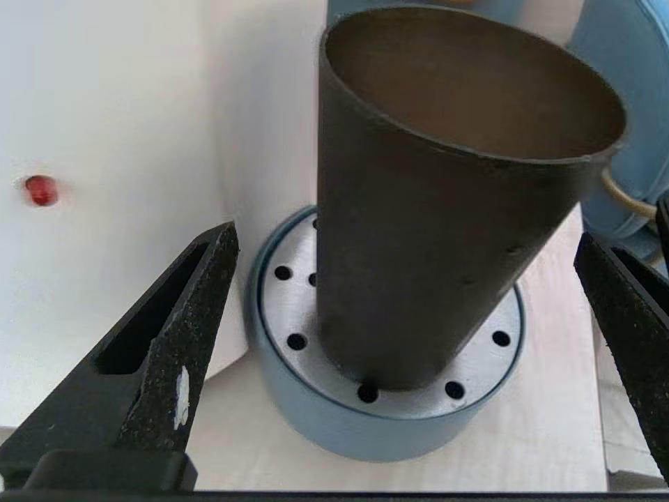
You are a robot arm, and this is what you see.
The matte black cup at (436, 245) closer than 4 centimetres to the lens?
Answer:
No
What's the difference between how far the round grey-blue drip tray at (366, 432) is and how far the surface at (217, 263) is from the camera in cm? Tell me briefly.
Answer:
Roughly 6.3 centimetres farther from the camera.
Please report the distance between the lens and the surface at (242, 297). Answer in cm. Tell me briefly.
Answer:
19.2 centimetres, roughly.
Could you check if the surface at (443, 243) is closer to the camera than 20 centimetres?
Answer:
Yes
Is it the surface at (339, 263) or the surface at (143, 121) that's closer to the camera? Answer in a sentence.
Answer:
The surface at (143, 121) is closest.
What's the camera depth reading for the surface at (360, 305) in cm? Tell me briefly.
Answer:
13.8 centimetres from the camera.
